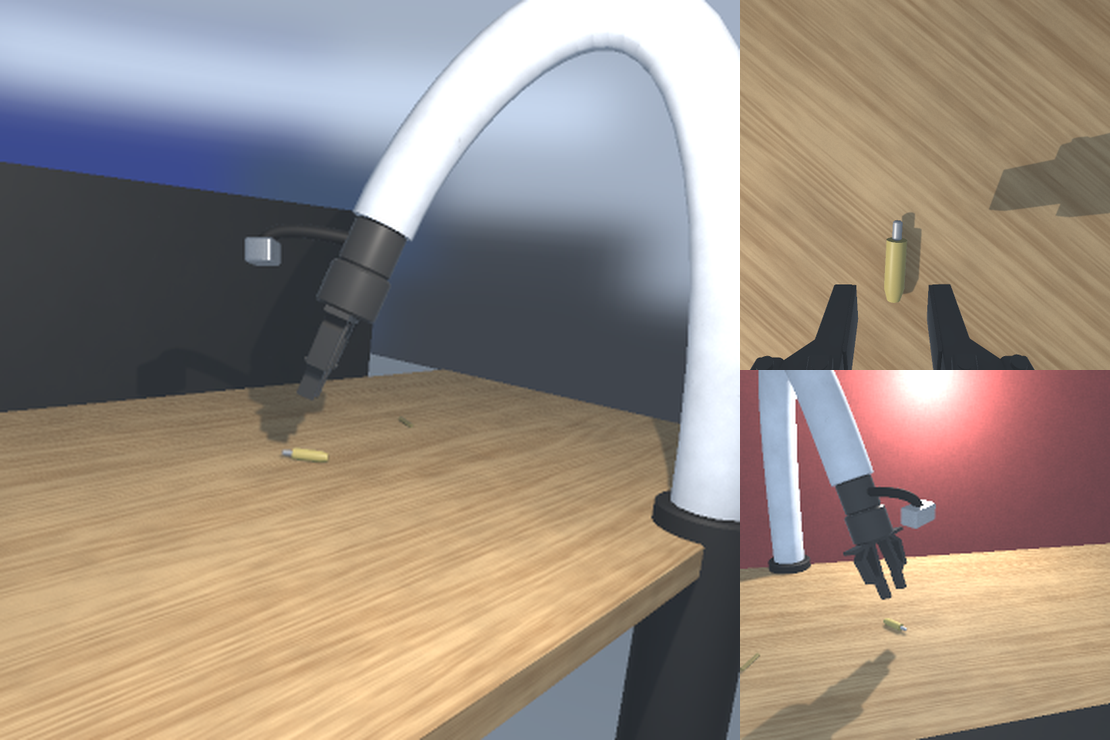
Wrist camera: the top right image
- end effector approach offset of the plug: 2.0 inches
